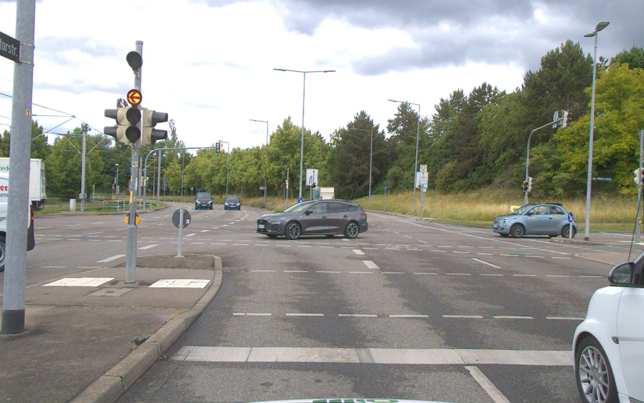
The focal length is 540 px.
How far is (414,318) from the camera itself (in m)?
6.99

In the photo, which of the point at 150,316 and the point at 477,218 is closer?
the point at 150,316

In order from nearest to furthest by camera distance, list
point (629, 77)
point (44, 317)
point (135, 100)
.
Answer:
point (44, 317), point (135, 100), point (629, 77)

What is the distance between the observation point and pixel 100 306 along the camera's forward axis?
720 centimetres

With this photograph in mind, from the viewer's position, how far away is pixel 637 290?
11.7ft

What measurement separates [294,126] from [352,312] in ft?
191

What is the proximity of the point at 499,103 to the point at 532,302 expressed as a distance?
62.0 metres

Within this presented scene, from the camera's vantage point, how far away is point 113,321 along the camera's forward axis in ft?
19.5

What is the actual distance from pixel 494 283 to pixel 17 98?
26.9ft

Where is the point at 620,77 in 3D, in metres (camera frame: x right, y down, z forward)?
(26.27, -10.26, 48.51)

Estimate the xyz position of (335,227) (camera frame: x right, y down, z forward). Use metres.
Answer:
(0.30, 1.08, 21.06)

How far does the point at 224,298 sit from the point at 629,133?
47.7 meters

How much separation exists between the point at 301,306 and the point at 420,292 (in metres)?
2.28

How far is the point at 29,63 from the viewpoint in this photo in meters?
5.31

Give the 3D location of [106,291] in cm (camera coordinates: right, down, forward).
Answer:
(-341, 138, 838)

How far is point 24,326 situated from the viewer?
17.6 ft

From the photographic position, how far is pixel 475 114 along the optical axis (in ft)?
227

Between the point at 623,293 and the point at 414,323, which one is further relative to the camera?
the point at 414,323

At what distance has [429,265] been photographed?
12673 millimetres

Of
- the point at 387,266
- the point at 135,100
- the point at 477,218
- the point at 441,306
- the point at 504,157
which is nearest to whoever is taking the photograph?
the point at 441,306

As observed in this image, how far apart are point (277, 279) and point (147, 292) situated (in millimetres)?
2541

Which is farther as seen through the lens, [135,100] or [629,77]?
[629,77]

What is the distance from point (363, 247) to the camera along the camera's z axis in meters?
17.6
